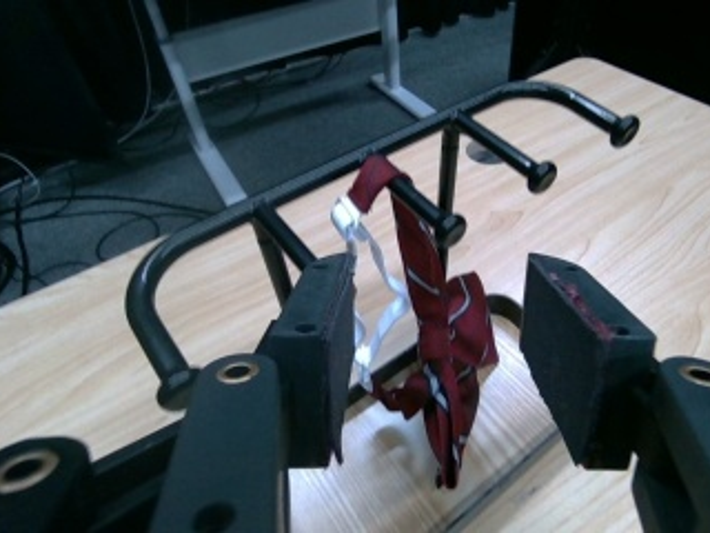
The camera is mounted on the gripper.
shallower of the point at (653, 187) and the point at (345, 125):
the point at (653, 187)
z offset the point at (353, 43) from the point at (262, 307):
67.4 in
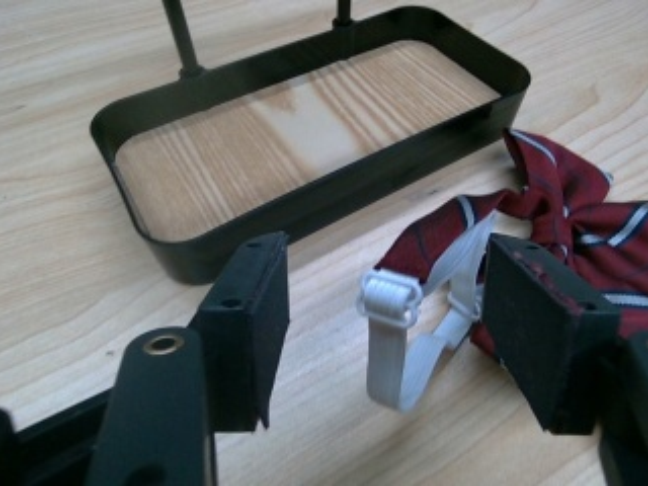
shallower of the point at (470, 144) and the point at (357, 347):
the point at (357, 347)
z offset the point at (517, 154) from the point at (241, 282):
4.6 in
